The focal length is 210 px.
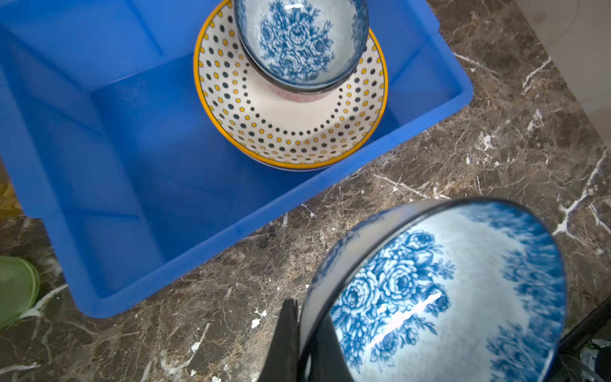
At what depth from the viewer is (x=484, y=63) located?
34.8 centimetres

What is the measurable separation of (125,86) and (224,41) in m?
0.131

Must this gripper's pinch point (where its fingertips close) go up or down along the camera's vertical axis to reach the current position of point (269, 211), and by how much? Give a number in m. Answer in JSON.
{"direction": "up", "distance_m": 0.036}

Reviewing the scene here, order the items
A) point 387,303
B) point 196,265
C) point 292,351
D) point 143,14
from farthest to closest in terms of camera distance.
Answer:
point 143,14 > point 196,265 > point 387,303 > point 292,351

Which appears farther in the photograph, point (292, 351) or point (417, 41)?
point (417, 41)

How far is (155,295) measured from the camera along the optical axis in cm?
22.8

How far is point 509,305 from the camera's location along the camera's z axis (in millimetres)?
104

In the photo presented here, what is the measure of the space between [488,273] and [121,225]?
0.270 metres

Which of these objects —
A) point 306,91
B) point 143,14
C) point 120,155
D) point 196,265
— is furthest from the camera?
point 120,155

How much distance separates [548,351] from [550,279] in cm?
3.3

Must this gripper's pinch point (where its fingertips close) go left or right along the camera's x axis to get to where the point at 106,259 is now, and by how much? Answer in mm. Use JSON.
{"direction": "left", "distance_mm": 145}

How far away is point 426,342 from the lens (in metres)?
0.123

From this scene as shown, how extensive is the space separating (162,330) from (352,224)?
9.29 inches

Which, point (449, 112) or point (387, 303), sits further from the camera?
point (449, 112)

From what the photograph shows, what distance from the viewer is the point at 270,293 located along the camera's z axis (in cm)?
24.5

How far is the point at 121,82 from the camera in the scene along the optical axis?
25.3 centimetres

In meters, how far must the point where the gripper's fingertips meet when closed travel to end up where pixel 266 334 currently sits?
0.178

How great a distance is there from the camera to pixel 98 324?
21.7cm

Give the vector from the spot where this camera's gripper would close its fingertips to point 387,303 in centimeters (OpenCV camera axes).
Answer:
(5.1, 1.2, 3.4)

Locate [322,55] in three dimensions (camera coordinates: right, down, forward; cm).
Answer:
(2.1, -13.4, 22.7)

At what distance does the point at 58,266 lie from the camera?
22.0cm

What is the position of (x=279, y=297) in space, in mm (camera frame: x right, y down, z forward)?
(-26, 114, 246)

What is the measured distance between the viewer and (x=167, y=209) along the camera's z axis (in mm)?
238

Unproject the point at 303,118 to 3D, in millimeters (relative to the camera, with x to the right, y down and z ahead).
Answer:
(0, -77, 246)

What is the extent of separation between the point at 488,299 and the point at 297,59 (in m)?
0.239

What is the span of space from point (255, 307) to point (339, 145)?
19.2cm

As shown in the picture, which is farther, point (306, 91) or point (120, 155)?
point (120, 155)
